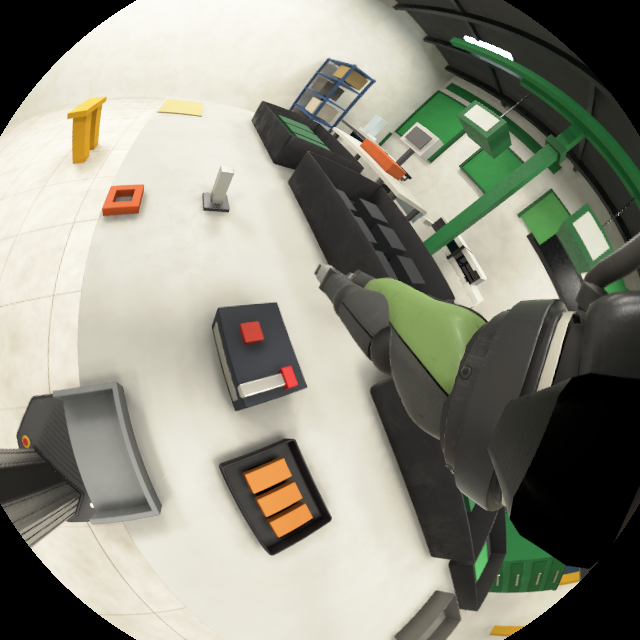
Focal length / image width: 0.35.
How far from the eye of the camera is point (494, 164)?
2.817 meters

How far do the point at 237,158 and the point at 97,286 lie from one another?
575 mm

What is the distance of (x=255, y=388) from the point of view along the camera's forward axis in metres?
0.238

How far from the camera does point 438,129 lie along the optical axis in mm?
3470

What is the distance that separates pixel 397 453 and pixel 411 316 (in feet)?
1.374

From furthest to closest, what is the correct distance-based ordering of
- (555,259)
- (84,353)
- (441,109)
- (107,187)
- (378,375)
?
(441,109) > (555,259) > (107,187) > (378,375) > (84,353)

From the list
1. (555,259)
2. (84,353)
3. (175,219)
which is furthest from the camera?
(555,259)

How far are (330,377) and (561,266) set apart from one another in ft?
16.454

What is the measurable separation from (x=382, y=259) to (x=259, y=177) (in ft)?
1.427

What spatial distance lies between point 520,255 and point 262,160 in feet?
15.851

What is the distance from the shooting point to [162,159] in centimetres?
37.4

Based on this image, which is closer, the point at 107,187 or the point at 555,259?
the point at 107,187

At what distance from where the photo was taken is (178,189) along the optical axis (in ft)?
1.212

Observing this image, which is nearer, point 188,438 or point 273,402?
point 188,438

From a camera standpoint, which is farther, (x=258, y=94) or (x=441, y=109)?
(x=441, y=109)

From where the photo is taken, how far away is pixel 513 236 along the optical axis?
3.019m

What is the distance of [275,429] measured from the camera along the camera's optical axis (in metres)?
0.291

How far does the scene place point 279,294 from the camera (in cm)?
40.6

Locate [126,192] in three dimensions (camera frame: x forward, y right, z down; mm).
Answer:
(276, -394, -260)

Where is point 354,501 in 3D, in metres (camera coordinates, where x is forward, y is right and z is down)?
(0.291, 0.060, 0.314)

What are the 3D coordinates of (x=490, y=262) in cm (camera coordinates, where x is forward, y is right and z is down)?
(352.6, 350.5, -118.2)

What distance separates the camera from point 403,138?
2284 mm

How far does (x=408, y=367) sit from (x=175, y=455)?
0.290 metres
